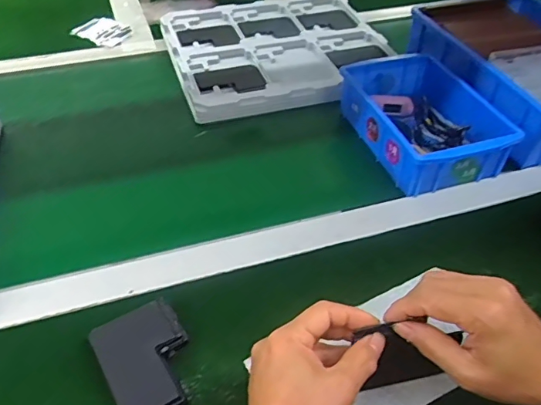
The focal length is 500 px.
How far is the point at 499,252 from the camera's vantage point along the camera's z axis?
52.3cm

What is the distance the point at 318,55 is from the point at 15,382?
2.000ft

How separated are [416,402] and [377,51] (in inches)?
23.61

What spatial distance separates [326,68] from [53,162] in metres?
0.413

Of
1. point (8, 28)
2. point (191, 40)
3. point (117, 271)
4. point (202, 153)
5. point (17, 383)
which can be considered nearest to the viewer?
point (17, 383)

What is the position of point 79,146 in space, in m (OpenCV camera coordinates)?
(-0.242, -0.071, 0.630)

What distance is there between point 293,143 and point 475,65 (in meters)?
0.255

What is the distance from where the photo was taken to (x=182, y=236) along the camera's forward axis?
69.8cm

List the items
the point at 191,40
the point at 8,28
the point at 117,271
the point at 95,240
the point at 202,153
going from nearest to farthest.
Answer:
the point at 117,271
the point at 95,240
the point at 202,153
the point at 191,40
the point at 8,28

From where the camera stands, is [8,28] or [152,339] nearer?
[152,339]

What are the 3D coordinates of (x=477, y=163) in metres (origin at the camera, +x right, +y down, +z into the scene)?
(0.241, -0.045, 0.580)

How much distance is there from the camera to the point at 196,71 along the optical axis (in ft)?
2.381

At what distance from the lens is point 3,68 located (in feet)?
2.441

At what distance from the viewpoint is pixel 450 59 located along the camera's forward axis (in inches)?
26.71

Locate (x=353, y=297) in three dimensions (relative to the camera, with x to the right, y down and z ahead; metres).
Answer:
(0.077, 0.088, 0.463)

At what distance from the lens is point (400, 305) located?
1.143 feet

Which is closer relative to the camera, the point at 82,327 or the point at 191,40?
the point at 82,327

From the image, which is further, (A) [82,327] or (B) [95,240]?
(B) [95,240]

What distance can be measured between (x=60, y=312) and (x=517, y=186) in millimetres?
523

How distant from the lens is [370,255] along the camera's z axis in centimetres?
49.7

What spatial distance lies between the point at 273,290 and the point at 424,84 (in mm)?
380

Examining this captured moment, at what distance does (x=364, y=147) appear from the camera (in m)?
0.664

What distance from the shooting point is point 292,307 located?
1.472 ft
